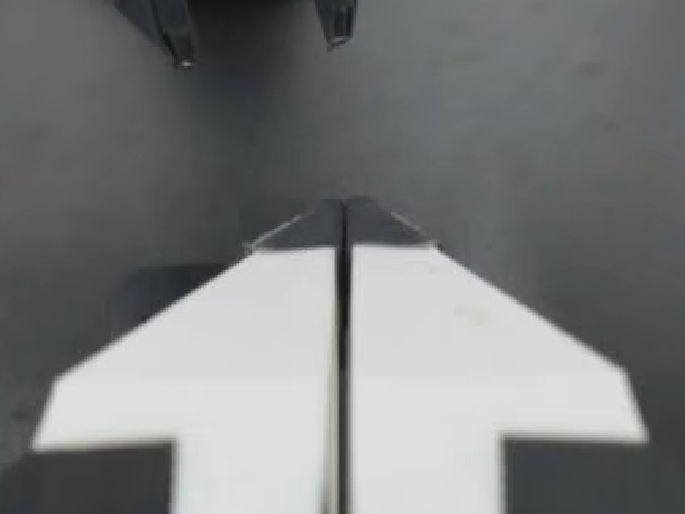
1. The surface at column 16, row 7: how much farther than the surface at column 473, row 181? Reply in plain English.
That's about 9.3 cm.
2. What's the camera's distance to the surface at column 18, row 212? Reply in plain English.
Around 47.9 cm.
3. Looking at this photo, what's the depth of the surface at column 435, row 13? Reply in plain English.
56.8 cm.
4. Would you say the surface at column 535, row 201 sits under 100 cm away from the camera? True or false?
true
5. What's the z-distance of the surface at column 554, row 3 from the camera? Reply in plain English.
Its depth is about 57.1 cm.
